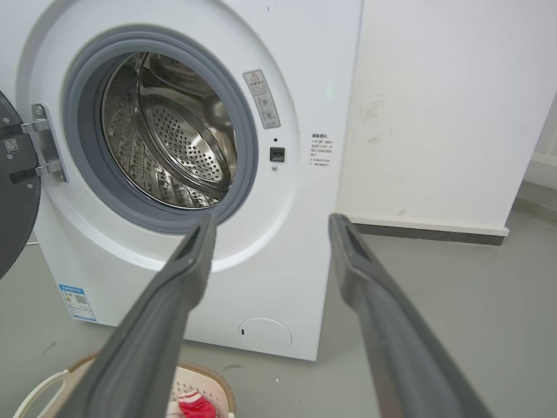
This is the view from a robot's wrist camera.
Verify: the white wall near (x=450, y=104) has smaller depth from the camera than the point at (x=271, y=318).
No.

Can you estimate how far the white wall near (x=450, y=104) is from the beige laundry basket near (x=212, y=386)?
97.5 cm.

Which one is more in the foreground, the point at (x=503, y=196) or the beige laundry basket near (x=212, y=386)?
The beige laundry basket near (x=212, y=386).

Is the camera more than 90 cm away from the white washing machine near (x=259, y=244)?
No.

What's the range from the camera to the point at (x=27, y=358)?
63.0 cm.

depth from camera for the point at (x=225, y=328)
61.7 cm.

